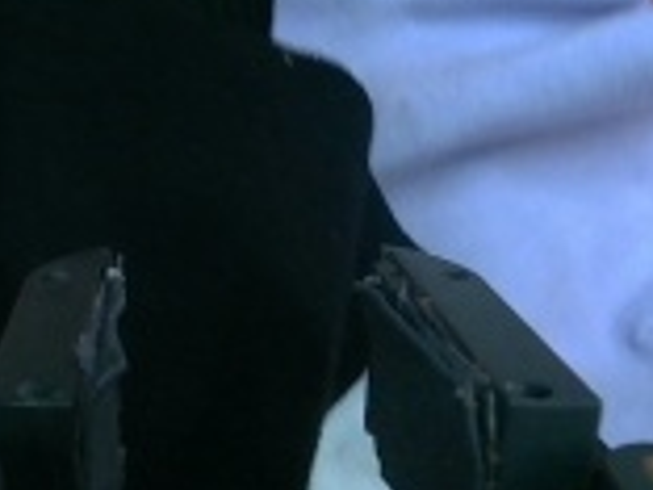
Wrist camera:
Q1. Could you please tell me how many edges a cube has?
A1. Twelve edges

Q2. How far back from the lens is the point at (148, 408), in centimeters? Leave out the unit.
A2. 12

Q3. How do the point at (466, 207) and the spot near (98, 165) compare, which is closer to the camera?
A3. spot near (98, 165)

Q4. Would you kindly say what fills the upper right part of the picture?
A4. It looks like a pale, softly creased surface, probably cloth.

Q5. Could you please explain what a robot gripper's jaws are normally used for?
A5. They are normally used for grasping and holding objects.

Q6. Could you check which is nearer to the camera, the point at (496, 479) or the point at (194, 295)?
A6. point at (496, 479)

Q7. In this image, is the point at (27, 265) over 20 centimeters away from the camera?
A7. no

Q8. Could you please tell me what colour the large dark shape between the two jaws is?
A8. The large dark shape between the jaws is black.

